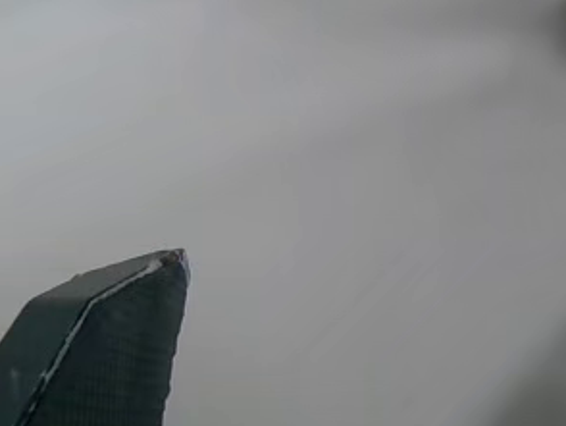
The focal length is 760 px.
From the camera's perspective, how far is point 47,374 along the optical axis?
2.70 inches

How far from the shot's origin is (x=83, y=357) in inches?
2.94

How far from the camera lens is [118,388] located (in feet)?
0.27

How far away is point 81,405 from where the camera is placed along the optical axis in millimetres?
73

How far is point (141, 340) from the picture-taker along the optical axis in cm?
8.9

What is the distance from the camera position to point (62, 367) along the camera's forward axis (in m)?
0.07
